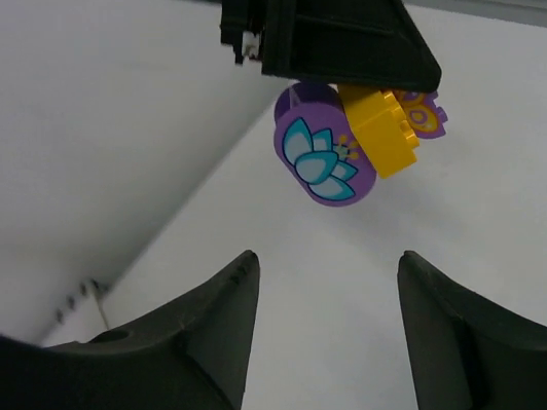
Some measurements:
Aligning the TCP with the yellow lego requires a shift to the right.
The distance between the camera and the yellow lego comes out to 17.8 centimetres.
